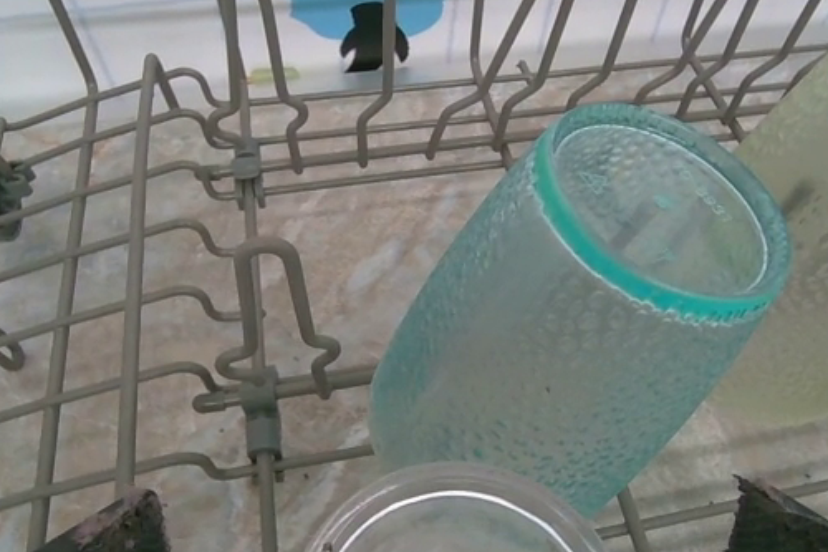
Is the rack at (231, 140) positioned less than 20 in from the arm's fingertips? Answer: Yes.
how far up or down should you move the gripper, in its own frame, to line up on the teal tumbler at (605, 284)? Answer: 1.0 in up.
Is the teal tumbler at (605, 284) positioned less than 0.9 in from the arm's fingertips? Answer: No.
